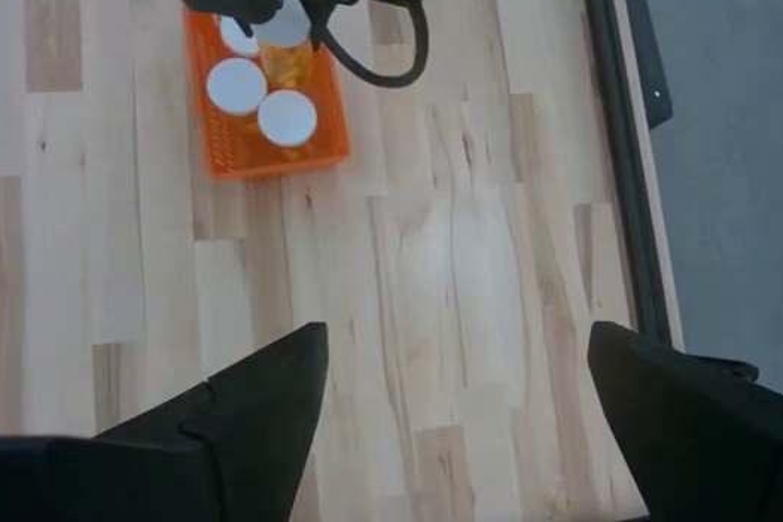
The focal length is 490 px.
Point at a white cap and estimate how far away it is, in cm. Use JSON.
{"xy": [288, 112], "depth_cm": 37.7}
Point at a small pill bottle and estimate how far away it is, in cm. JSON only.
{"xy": [282, 33], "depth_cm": 32.1}
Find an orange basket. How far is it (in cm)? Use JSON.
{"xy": [241, 156], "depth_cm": 43.3}
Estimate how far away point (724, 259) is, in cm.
138.5
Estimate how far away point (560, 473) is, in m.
0.436
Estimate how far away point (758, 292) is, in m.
1.386
